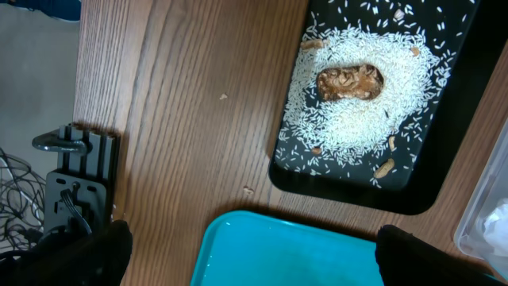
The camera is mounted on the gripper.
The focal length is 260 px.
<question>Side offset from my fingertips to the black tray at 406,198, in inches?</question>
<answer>Right: 7.2 inches</answer>
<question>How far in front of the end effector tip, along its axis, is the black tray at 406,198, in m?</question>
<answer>0.176 meters</answer>
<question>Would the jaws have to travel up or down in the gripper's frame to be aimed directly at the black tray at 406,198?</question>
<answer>Down</answer>
